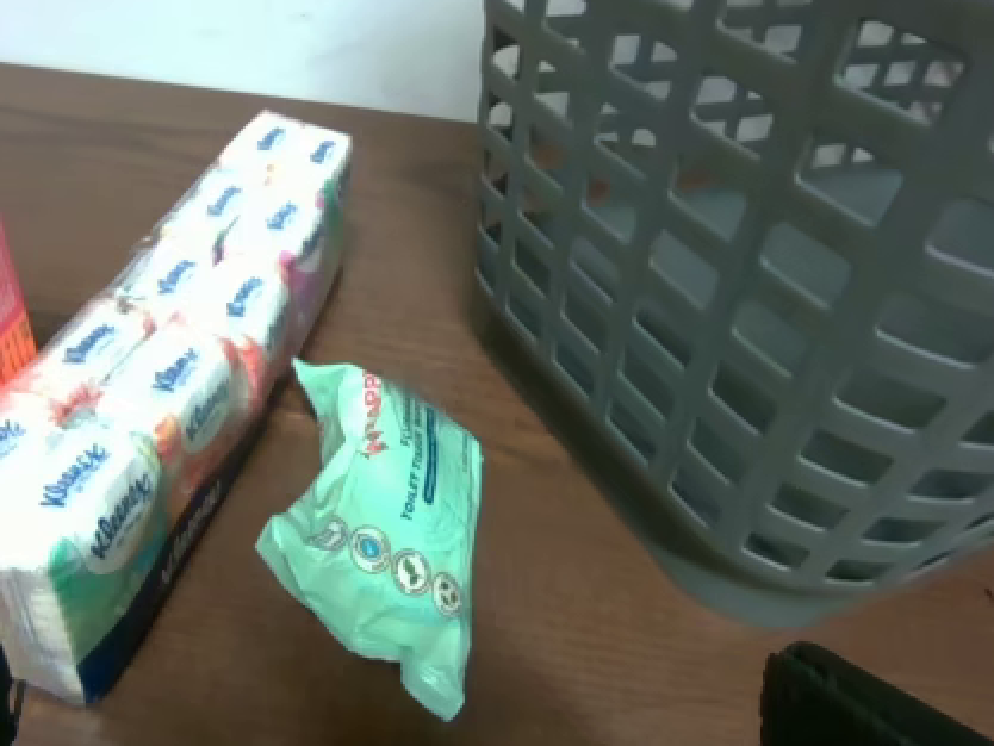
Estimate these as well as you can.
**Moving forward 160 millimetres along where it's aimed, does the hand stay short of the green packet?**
no

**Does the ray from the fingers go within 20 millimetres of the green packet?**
no

